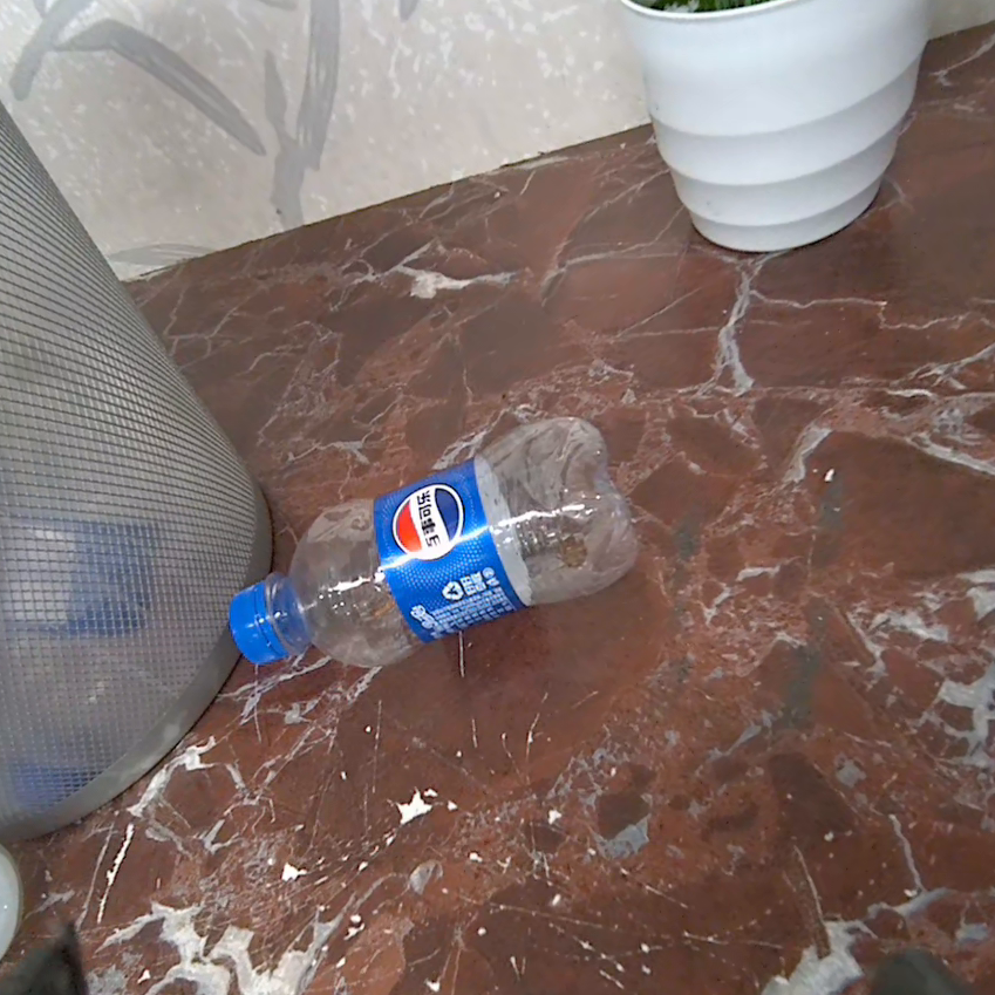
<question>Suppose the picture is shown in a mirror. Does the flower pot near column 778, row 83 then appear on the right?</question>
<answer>no</answer>
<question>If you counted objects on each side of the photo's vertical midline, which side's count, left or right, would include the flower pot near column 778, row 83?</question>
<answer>right</answer>
